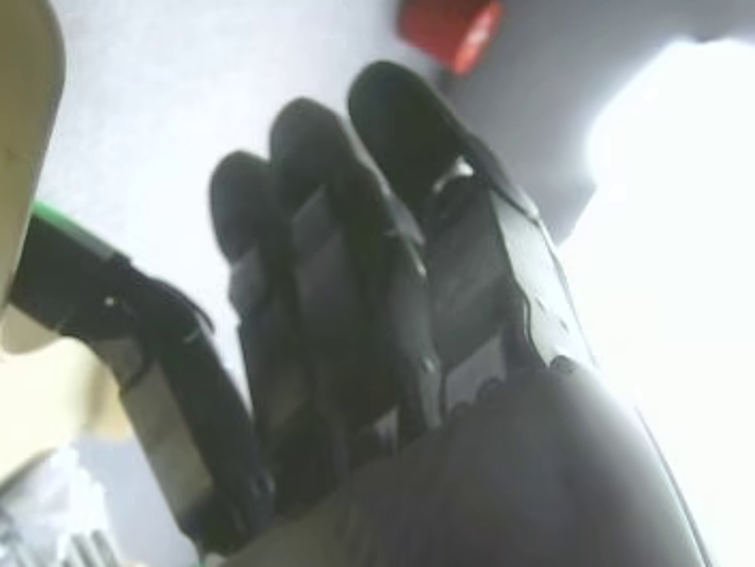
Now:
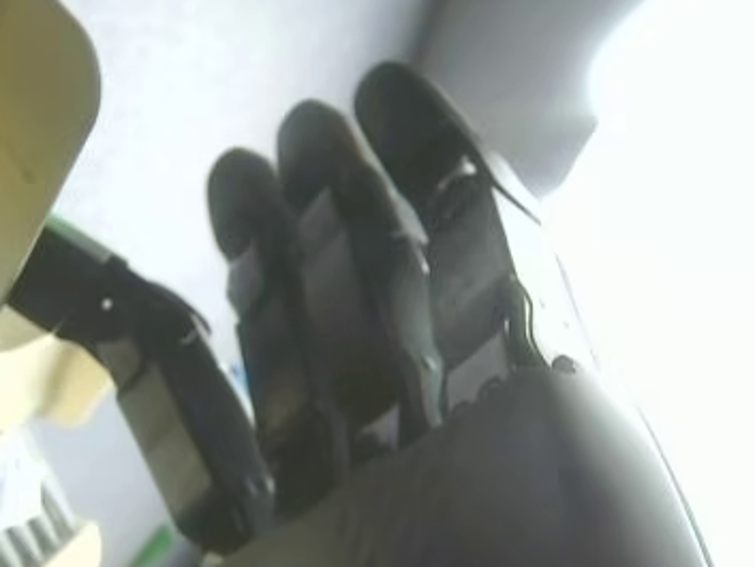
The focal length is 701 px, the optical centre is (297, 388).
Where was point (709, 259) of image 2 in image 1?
[708, 305]
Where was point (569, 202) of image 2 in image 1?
[575, 255]
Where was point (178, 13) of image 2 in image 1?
[229, 116]
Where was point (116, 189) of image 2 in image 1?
[171, 262]
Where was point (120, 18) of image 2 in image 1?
[183, 124]
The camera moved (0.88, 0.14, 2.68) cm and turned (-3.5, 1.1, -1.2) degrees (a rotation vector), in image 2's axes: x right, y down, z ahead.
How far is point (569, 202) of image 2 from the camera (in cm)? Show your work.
Match in image 1: (575, 255)
Lens distortion: small
Without the rotation = (575, 255) rotated by (3.5, -1.1, 1.2) degrees = (566, 217)
Shift in y = 217 - 202 = 15 px
Pixels from centre = 217 - 388 = -171 px
Depth = (focal length × move down - pixels from centre × move ahead) / shift = (701 × 0.14 - (-171) × 2.68) / 15 = (98.14 - (-458.28)) / 15 = 556.42 / 15 = 37.1 cm
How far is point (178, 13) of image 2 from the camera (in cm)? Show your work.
Match in image 1: (229, 116)
Lens distortion: small
Without the rotation = (229, 116) rotated by (3.5, -1.1, 1.2) degrees = (220, 63)
Shift in y = 63 - 13 = 50 px
Pixels from centre = 63 - 388 = -325 px
Depth = (focal length × move down - pixels from centre × move ahead) / shift = (701 × 0.14 - (-325) × 2.68) / 50 = (98.14 - (-871)) / 50 = 969.14 / 50 = 19.4 cm
